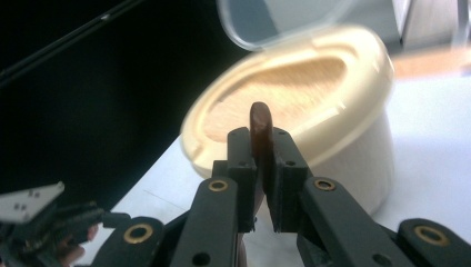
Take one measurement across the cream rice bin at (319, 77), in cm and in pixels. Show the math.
Actual size: about 19.1 cm
Edges: (209, 87), (388, 124)
Size in pixels = sqrt((388 - 209)^2 + (124 - 87)^2) = 183 px
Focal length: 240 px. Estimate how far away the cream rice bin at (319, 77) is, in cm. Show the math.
Depth = focal length * actual size / size in pixels = 240 * 19.1 / 183 = 25.0 cm
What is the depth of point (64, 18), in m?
0.97
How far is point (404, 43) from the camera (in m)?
1.57
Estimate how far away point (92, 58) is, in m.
1.04
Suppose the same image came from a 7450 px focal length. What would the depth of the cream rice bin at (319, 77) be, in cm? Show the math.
Depth = focal length * actual size / size in pixels = 7450 * 19.1 / 183 = 777.6 cm
